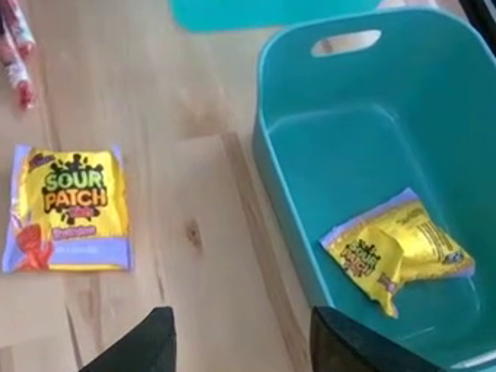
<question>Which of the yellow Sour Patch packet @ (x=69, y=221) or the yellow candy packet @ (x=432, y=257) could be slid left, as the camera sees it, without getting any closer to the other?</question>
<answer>the yellow Sour Patch packet</answer>
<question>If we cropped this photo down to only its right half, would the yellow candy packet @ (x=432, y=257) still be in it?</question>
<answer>yes</answer>
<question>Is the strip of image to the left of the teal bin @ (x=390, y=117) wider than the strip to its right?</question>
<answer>yes</answer>
